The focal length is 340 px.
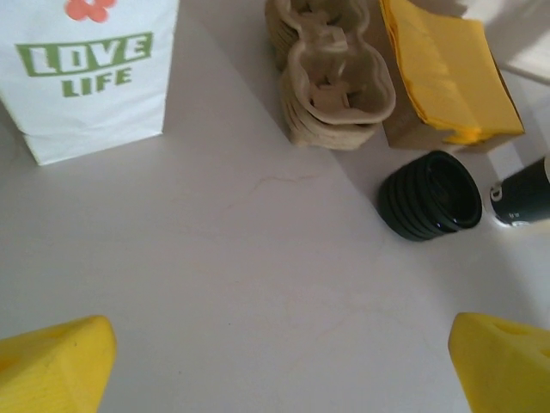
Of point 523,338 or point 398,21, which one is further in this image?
point 398,21

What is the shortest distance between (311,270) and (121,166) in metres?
0.209

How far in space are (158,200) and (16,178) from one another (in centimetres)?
11.2

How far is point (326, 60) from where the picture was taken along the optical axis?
0.360 metres

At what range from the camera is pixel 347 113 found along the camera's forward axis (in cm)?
32.2

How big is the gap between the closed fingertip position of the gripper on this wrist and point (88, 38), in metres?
0.195

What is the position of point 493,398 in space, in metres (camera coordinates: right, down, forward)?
(0.050, 0.044, 0.077)

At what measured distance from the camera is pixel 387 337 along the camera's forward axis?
0.350 meters

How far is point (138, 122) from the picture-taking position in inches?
11.56

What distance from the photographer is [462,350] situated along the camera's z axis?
8.8cm

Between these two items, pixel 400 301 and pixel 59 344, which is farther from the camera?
pixel 400 301

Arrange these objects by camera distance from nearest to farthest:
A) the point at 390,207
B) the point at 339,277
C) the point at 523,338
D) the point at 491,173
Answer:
the point at 523,338 < the point at 339,277 < the point at 390,207 < the point at 491,173

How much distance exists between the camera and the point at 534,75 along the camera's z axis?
0.702 meters

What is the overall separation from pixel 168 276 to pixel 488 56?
0.558 metres

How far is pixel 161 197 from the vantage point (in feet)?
1.030

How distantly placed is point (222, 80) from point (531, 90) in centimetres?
63.8

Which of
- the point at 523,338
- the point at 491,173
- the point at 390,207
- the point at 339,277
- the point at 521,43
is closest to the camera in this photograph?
the point at 523,338

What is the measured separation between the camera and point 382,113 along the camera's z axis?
0.329 meters

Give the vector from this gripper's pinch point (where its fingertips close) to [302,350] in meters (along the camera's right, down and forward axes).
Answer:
(0.023, 0.099, 0.219)

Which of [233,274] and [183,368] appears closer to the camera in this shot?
[183,368]

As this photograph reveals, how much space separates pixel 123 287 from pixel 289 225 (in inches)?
6.53

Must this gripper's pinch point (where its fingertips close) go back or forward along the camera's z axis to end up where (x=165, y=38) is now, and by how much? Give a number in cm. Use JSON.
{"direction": "forward", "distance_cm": 12.8}

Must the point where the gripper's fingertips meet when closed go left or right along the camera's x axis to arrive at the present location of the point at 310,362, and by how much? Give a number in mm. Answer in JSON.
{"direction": "right", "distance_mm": 31}

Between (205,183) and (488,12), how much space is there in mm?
565

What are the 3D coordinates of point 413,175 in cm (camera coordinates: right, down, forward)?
(14.8, -3.2, 36.2)

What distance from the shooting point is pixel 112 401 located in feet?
0.812

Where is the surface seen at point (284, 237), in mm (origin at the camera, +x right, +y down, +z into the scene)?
(10, 32, 347)
